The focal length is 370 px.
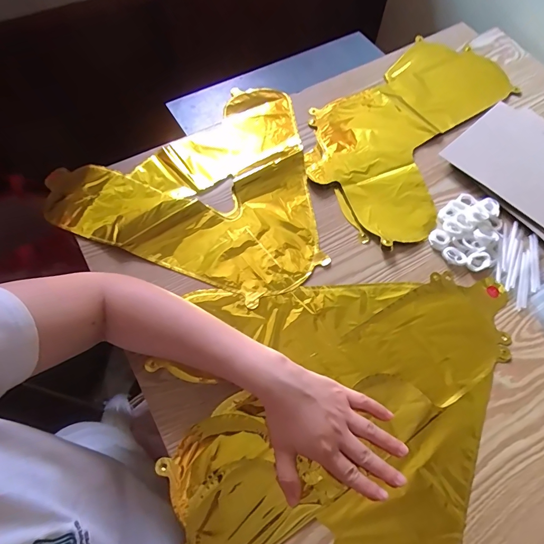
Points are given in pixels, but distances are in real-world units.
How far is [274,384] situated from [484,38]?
743 millimetres

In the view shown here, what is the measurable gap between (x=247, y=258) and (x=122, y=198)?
199mm

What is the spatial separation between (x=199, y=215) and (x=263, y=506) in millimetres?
341

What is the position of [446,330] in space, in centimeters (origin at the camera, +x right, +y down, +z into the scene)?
(20.4, 6.8, 43.3)

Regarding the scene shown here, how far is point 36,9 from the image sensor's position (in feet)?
2.65

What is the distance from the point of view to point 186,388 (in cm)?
39.7

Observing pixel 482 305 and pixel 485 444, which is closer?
pixel 485 444

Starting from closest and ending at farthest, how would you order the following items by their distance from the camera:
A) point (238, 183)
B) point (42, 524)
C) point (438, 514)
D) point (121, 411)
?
point (42, 524), point (438, 514), point (238, 183), point (121, 411)

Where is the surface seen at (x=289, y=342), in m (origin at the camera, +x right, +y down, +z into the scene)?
(0.020, 0.081, 0.425)

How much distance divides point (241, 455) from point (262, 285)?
187mm

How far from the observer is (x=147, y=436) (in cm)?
48.1

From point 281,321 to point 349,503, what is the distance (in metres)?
0.19

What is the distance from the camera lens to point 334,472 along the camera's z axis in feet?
1.15

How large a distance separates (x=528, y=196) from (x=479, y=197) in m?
0.07

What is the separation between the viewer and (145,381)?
0.40 metres

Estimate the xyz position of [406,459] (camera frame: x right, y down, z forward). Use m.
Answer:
(0.135, 0.189, 0.373)

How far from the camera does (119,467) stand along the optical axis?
39.5 cm

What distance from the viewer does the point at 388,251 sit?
47.8 cm

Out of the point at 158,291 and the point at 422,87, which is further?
the point at 422,87

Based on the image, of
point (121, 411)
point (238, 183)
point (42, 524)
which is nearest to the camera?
point (42, 524)

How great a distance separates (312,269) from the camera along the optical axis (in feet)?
1.52

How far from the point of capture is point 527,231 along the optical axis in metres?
0.50

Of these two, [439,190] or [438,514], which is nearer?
[438,514]
